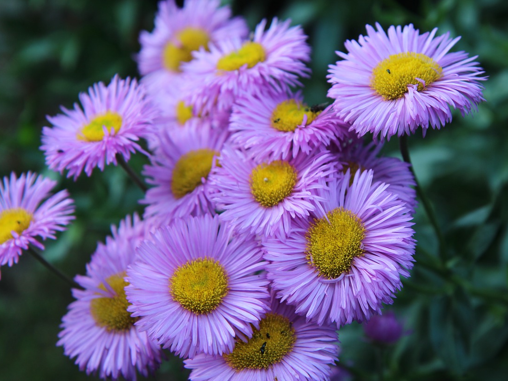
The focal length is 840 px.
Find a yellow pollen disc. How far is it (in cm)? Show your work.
Location: (263, 344)
Edges: (231, 366), (292, 326)
Size in the image = √((292 − 231)² + (366 − 326)²) = 73 px
True size ≈ 1.9 cm
Depth = focal length × true size / size in the image = 840 × 1.9 / 73 = 21.9 cm
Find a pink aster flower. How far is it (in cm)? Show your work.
Location: (403, 81)
Edges: (328, 91), (484, 77)
Size in the image = √((484 − 328)² + (91 − 77)²) = 157 px
True size ≈ 4.1 cm
Depth = focal length × true size / size in the image = 840 × 4.1 / 157 = 21.9 cm
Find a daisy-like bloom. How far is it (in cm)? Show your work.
Location: (109, 312)
Edges: (105, 378), (112, 226)
Size in the image = √((112 − 105)² + (378 − 226)²) = 152 px
True size ≈ 4.3 cm
Depth = focal length × true size / size in the image = 840 × 4.3 / 152 = 23.8 cm
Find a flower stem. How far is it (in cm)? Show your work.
Location: (425, 200)
Edges: (400, 136), (445, 263)
Size in the image = √((445 − 400)² + (263 − 136)²) = 135 px
True size ≈ 3.8 cm
Depth = focal length × true size / size in the image = 840 × 3.8 / 135 = 23.6 cm
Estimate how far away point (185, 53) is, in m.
0.31
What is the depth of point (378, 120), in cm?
21.0
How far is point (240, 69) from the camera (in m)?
0.24
